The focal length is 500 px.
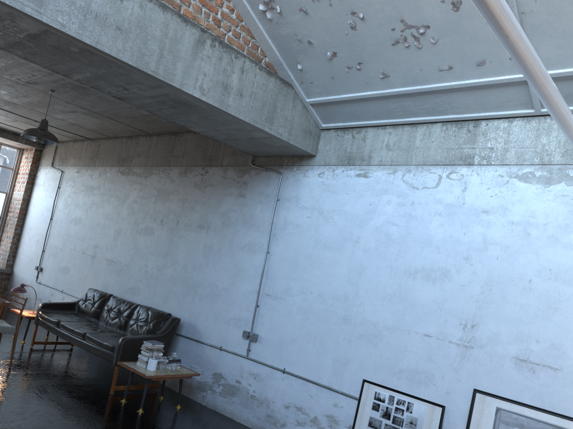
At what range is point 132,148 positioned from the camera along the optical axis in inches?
360

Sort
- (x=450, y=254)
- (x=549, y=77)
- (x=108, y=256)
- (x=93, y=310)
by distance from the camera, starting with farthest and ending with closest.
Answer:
(x=108, y=256)
(x=93, y=310)
(x=450, y=254)
(x=549, y=77)

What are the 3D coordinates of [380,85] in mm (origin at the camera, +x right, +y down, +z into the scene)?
(985, -1356, 5217)

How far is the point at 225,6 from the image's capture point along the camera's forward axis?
512 cm

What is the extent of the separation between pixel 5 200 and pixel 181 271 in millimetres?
6953

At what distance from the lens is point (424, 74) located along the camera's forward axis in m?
4.82

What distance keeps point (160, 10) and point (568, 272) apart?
4.21 meters

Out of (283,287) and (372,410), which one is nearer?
(372,410)

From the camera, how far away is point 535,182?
177 inches

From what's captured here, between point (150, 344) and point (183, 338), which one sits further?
point (183, 338)

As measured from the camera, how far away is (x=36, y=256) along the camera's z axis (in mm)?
10771

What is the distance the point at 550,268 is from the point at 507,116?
59.0 inches

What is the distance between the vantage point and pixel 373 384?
5088mm

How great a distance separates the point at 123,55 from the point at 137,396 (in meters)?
4.35

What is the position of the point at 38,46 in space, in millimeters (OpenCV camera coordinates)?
(-2108, -1432, 4225)

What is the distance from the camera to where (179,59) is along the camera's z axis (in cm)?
462

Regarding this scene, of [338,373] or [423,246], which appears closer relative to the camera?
[423,246]

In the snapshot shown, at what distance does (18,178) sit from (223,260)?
7630mm

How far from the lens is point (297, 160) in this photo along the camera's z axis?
6.43 metres

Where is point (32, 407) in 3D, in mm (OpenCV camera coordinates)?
(-2737, 2085, 5352)

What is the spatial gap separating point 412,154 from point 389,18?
4.89 ft

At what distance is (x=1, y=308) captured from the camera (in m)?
5.83

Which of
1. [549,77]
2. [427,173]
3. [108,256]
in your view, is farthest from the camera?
[108,256]
